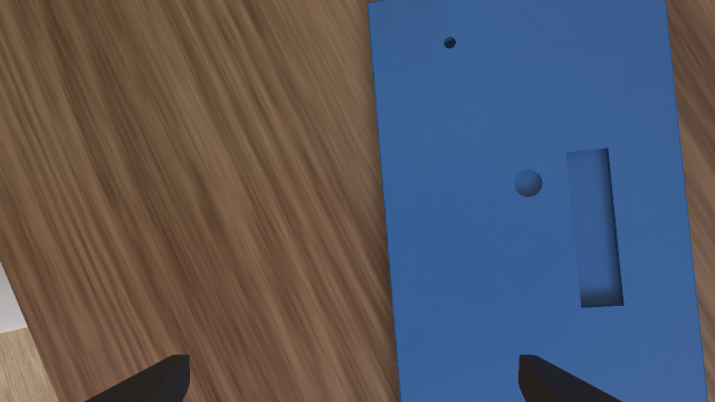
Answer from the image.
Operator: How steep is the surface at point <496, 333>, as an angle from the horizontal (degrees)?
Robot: 0°
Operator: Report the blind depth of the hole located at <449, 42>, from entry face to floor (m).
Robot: 0.005m
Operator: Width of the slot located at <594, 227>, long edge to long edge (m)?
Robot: 0.013m
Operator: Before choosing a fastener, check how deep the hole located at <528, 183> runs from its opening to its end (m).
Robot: 0.003m
